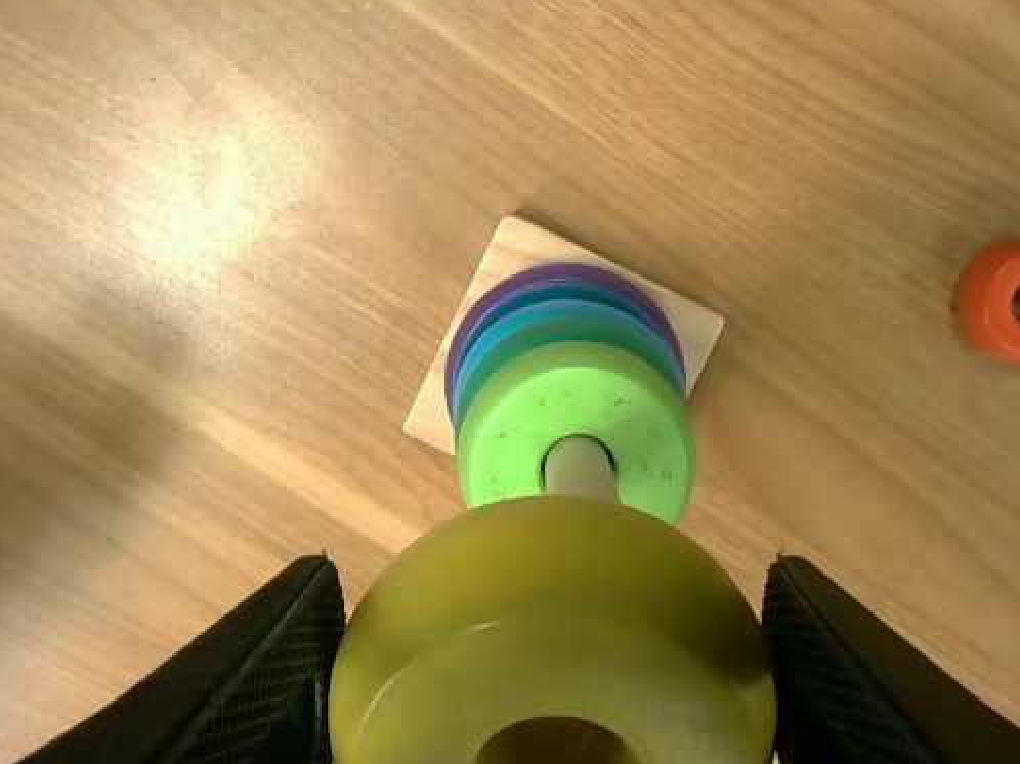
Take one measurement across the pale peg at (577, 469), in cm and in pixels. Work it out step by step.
Real size ≈ 1.5 cm
Endpoints: (541, 469), (613, 469)
Size in pixels = 613 - 541 = 72 px
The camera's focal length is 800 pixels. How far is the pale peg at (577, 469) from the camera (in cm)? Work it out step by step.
Distance = focal length · real size / size in pixels = 800 · 1.5 / 72 = 16.7 cm
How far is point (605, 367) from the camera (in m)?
0.172
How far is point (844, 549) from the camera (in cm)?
30.5
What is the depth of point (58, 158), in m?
0.274
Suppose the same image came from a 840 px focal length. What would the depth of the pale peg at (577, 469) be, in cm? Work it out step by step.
Distance = focal length · real size / size in pixels = 840 · 1.5 / 72 = 17.5 cm
